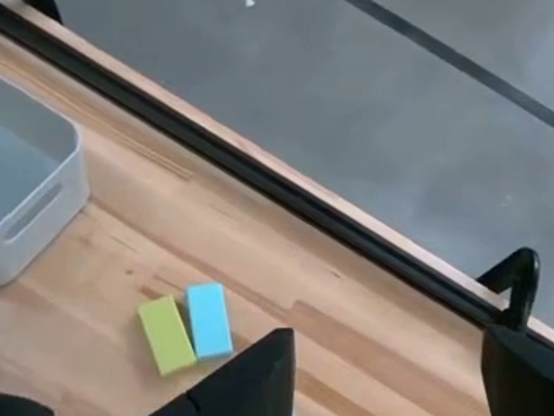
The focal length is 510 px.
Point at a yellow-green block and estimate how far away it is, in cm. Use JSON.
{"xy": [164, 326], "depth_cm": 41.6}
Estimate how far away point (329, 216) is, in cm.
49.4
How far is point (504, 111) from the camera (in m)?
1.821
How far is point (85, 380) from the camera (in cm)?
40.0
